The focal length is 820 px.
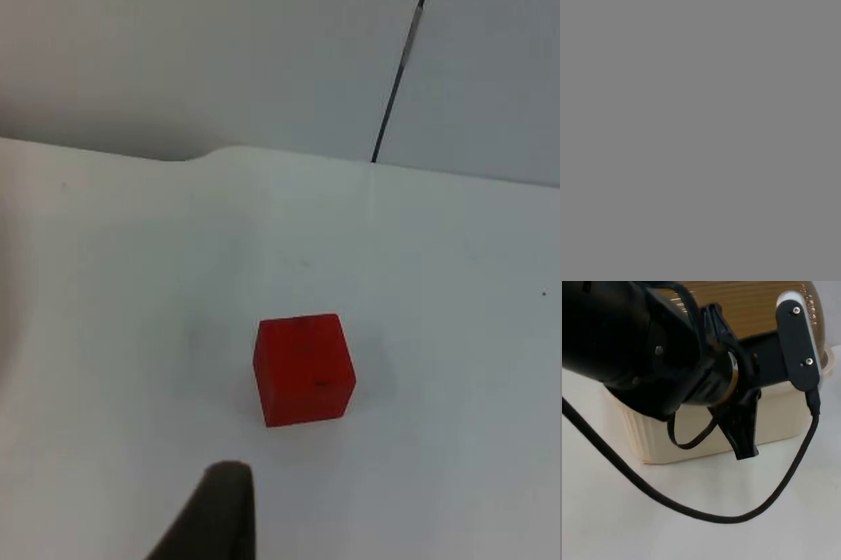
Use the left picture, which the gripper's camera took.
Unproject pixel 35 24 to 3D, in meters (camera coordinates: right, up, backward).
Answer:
(-0.167, 0.175, -0.572)

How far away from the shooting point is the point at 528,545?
0.477 metres

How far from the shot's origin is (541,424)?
1.738 ft

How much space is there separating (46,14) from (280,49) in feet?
0.522

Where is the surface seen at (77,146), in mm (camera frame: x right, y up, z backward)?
(-163, 107, -667)

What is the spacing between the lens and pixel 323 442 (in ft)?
1.653

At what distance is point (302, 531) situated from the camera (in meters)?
0.467

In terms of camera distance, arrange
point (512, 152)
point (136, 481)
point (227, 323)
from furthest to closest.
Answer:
point (512, 152), point (227, 323), point (136, 481)

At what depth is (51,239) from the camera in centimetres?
57.8

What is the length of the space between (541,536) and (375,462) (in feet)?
0.346

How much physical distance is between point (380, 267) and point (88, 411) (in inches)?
9.12

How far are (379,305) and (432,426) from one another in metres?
0.098

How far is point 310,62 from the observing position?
58.1 cm

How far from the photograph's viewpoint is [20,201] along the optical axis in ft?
1.956

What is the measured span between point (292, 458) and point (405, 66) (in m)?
0.283

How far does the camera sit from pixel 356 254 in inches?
23.71

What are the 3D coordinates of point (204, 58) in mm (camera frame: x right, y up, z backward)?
(-53, 157, -585)

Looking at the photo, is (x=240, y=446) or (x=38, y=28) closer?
(x=240, y=446)

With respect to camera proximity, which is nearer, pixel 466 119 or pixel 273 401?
pixel 273 401

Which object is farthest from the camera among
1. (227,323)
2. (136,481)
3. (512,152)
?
(512,152)

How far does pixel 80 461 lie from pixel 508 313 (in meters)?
0.309

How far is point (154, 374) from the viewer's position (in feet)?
1.708

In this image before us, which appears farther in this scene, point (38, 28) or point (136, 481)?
point (38, 28)
